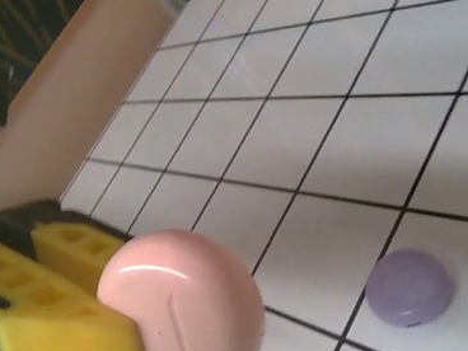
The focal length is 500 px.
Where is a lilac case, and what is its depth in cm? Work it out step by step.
Position in the image: (408, 289)
Edge pixels: (375, 313), (442, 263)
Size in the image = √((442 − 375)² + (313 − 263)²) = 84 px
Actual size ≈ 4.9 cm
Distance from the camera = focal length × actual size / size in the image = 500 × 4.9 / 84 = 29.2 cm
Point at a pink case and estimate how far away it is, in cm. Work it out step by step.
Position in the image: (181, 309)
Edge pixels: (142, 333), (254, 278)
Size in the image = √((254 − 142)² + (333 − 278)²) = 125 px
Actual size ≈ 3.3 cm
Distance from the camera = focal length × actual size / size in the image = 500 × 3.3 / 125 = 13.2 cm
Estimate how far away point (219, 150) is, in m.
0.522
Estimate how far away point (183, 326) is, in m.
0.129
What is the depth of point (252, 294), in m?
0.131
